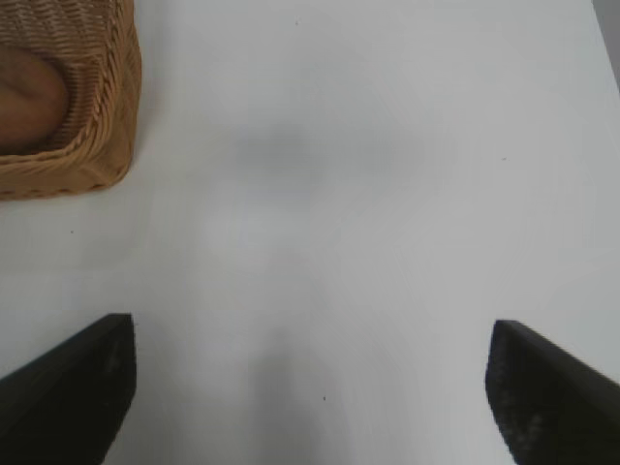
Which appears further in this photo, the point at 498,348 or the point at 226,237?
the point at 226,237

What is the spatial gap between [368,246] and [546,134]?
0.172 m

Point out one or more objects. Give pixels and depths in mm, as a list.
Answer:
- orange (29, 97): 373 mm

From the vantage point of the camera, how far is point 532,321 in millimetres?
331

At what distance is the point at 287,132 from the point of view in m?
0.408

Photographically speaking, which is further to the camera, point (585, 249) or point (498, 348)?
point (585, 249)

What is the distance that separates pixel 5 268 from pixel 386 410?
288 millimetres

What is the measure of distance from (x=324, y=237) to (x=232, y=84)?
16.7 cm

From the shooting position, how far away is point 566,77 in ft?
1.376

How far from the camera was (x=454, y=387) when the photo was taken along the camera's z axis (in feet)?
1.032

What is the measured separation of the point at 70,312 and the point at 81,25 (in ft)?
0.805

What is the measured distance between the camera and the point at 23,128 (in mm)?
376

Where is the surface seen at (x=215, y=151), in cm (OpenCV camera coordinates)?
(-7.9, -5.7, 40.3)

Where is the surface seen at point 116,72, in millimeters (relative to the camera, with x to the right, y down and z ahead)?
(-130, -99, 332)

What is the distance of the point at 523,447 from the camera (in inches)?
4.15

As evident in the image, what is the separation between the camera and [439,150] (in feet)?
1.290

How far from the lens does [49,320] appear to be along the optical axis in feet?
1.139
